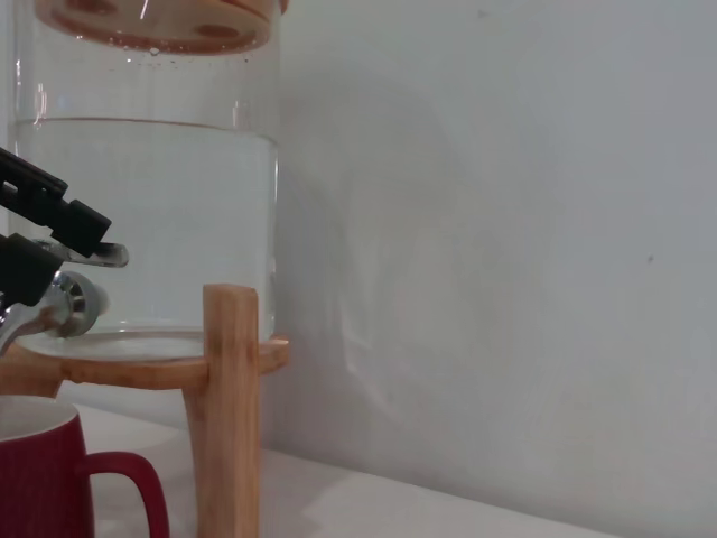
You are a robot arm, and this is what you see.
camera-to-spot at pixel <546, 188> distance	41.1 cm.
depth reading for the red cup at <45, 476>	28.2 cm.
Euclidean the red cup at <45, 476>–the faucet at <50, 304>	8.6 cm.
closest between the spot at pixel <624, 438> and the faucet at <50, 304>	The faucet at <50, 304>.
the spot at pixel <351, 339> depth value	49.5 cm.
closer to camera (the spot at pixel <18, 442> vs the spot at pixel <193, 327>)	The spot at pixel <18, 442>.
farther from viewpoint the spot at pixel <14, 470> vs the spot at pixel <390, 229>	The spot at pixel <390, 229>.
